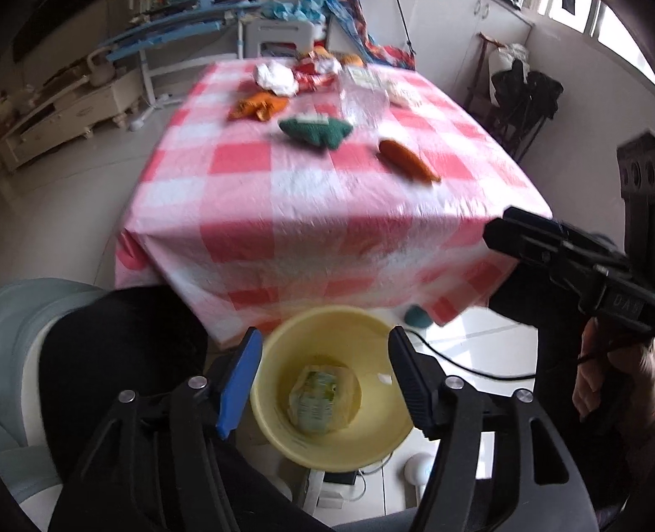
(1) Point to a crumpled wrapper, then give the depth in centimetres.
Solution: <320, 398>, 46.2 cm
(2) Where in the image do you see a round yellow plastic bin, and how far from the camera (in centimetres)?
Solution: <392, 438>, 27.4 cm
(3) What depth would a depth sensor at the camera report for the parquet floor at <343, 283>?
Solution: can't see any parquet floor
(4) How far off is pixel <232, 143> from whoever took this picture?
Solution: 23.1 cm
(5) Let me know the depth of pixel <428, 87>.
Solution: 44.2 cm
